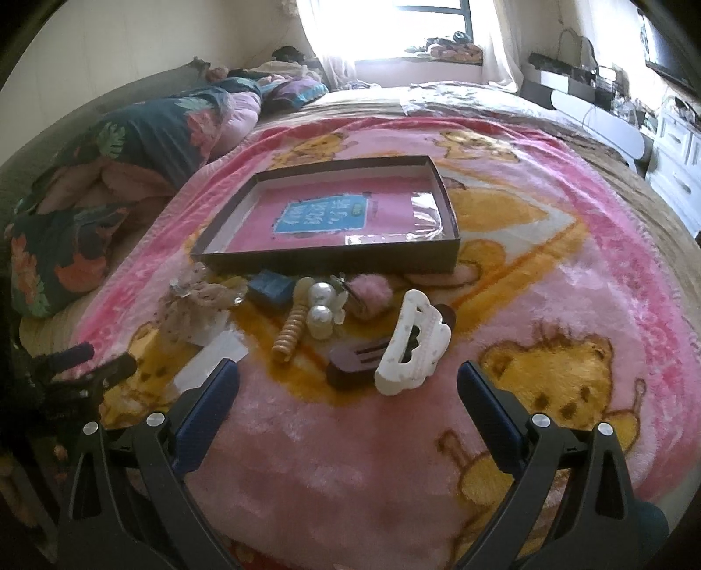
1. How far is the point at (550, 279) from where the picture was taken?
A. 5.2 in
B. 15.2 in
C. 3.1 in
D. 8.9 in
D
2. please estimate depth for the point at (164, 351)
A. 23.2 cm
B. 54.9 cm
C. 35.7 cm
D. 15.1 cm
A
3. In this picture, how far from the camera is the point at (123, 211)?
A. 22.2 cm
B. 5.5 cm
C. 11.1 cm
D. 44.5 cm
D
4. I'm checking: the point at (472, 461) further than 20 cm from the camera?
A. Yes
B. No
B
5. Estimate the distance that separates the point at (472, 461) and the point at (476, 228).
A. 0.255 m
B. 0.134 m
A
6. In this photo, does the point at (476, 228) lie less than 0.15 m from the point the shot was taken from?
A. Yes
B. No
B
